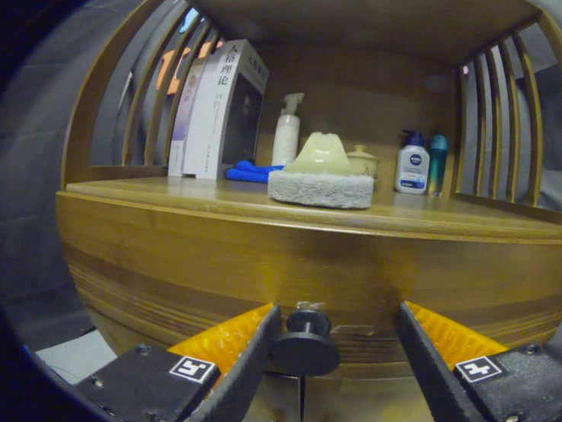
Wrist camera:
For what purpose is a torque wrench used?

A torque wrench is used to tighten a fastener to a specified torque.

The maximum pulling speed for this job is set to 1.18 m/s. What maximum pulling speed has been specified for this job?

1.18 m/s

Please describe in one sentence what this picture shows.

A gripper with black and orange fingers is positioned before a dark knob on a wooden furniture unit, above which a shelf holds books, bottles and other small items.

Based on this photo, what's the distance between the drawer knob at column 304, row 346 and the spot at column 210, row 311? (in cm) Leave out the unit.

8.3

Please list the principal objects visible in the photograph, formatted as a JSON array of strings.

["books", "white pump bottle", "blue item", "pale yellow object", "grey fluffy block", "lidded cream jar", "white and blue bottle", "teal bottle", "wooden shelf", "dark knob", "gripper fingers"]

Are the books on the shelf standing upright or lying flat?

Standing upright

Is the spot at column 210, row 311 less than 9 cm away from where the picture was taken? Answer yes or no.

No

